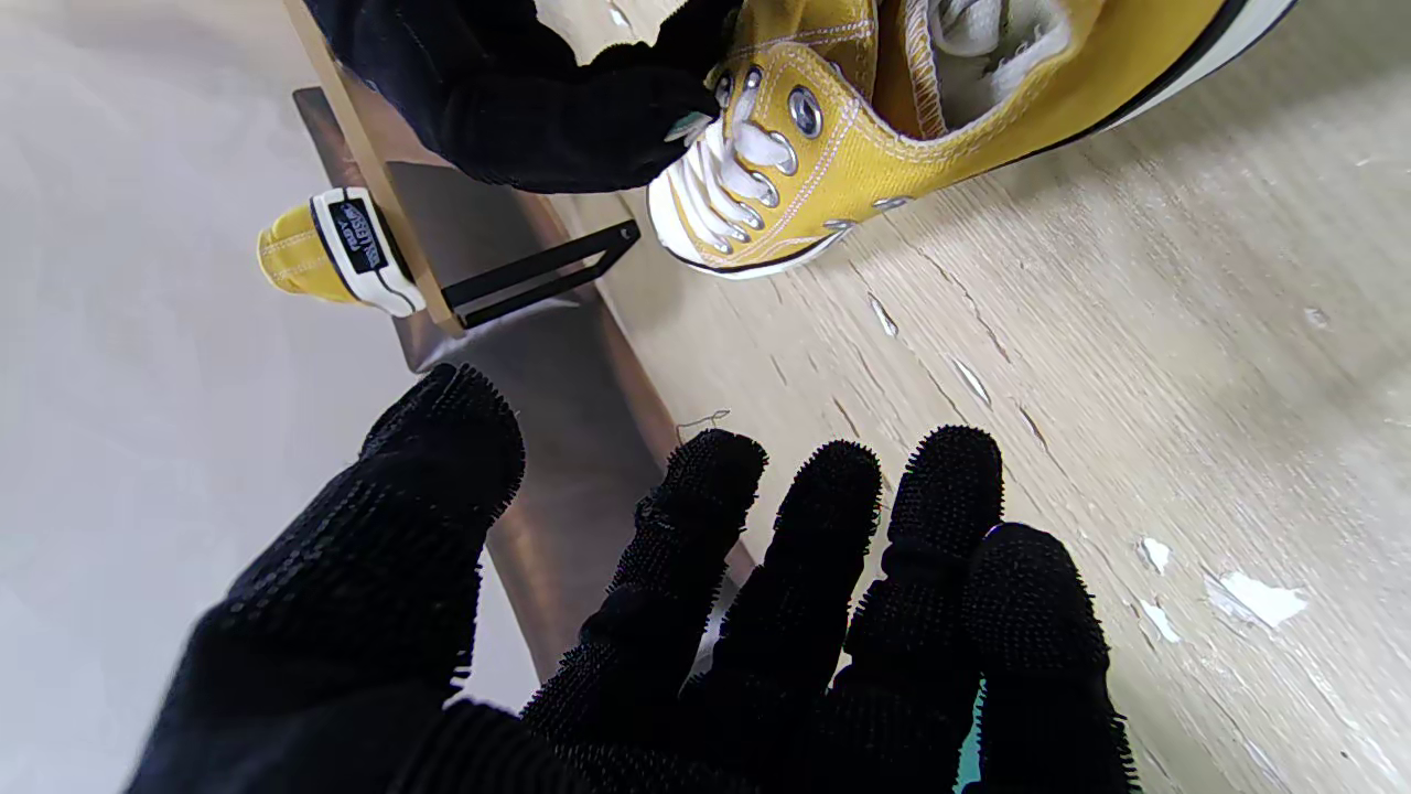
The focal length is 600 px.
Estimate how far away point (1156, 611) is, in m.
0.169
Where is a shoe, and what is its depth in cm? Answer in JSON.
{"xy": [331, 260], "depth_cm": 35.8}
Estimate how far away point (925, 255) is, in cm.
19.3
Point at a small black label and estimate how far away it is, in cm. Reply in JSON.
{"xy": [349, 213], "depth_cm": 36.0}
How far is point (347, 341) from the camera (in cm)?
61.7
